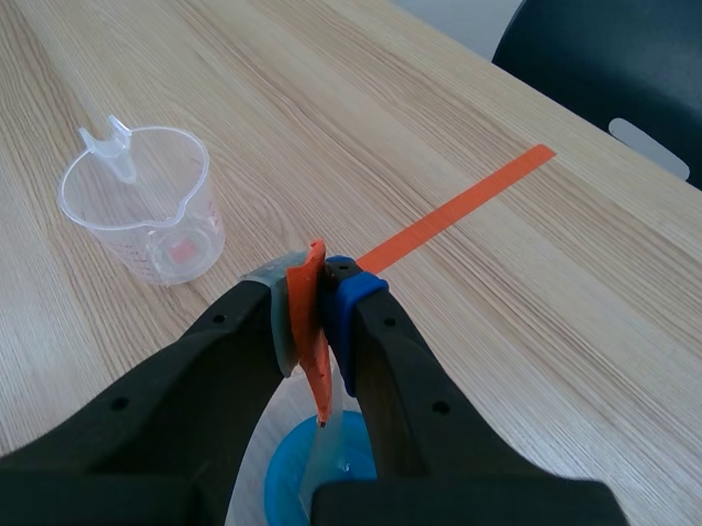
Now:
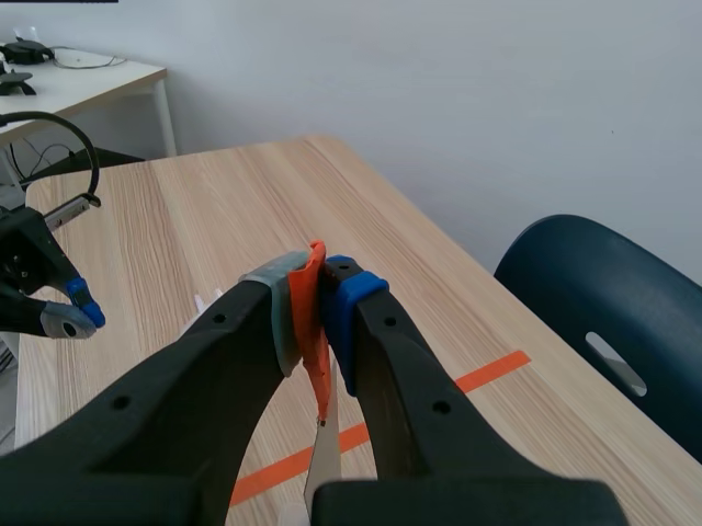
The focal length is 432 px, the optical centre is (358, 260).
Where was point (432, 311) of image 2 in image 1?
[421, 115]
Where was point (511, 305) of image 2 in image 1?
[521, 92]
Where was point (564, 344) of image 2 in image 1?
[595, 129]
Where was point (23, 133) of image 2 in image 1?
out of view
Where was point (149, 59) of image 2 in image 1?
out of view
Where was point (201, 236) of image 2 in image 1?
[97, 73]
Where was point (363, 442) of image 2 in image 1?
hidden
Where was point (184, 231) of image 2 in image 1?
[73, 71]
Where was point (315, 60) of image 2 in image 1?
out of view
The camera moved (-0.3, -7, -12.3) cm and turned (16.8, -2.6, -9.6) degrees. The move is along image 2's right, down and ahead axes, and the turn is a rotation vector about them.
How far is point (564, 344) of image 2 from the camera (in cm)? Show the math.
Match in image 1: (595, 129)
Lens distortion: small
Corrected for the turn = (595, 129) rotated by (-16.8, 2.6, 9.6) degrees = (621, 299)
Parallax in x = 621 − 564 = 57 px
Pixels from centre = 621 − 358 = 263 px
Depth = (focal length × move right − pixels from centre × move ahead) ÷ parallax = (432 × (-0.3) − 263 × (-12.3)) ÷ 57 = (-129.6 − (-3234.9)) ÷ 57 = 3105.3 ÷ 57 = 54.5 cm
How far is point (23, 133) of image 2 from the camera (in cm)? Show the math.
Match in image 1: out of view, so can't triangulate
Depth ≈ 91.2 cm
